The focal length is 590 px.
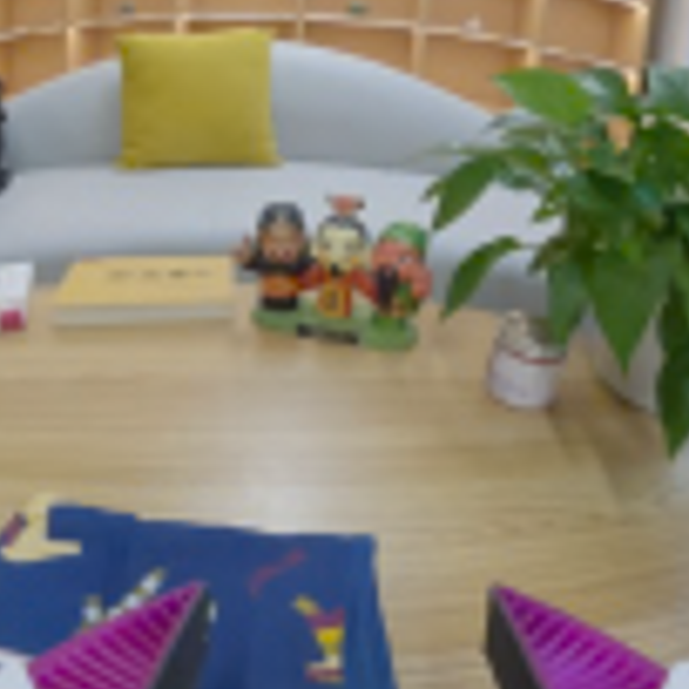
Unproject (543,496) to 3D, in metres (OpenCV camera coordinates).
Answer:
(0.158, 0.119, 0.440)

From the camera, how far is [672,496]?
44.7 centimetres

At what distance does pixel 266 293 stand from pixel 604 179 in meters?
0.365

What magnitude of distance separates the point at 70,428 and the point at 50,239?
2.086 feet

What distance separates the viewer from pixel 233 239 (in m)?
1.023

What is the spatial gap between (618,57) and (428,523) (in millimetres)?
3166

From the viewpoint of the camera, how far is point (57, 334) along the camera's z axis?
0.584m

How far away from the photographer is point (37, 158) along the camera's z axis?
138.7cm

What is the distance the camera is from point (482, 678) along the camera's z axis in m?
0.299

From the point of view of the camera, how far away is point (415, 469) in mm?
458

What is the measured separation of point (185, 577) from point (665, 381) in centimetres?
34.1

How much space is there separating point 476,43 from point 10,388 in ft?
9.550

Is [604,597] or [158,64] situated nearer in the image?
[604,597]

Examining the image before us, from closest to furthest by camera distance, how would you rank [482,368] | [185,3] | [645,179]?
[645,179], [482,368], [185,3]

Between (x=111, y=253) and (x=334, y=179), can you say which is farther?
(x=334, y=179)

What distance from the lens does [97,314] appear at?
59.9cm

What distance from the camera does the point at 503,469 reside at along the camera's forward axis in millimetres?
467

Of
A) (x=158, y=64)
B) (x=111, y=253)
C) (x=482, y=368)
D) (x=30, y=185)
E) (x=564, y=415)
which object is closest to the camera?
(x=564, y=415)

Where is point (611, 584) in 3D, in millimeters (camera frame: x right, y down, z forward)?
(189, 168, 364)

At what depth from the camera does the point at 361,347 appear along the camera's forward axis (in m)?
0.614

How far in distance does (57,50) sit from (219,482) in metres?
3.040

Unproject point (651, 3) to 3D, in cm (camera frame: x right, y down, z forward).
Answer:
(161.1, -183.2, 241.9)

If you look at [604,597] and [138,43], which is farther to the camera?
[138,43]
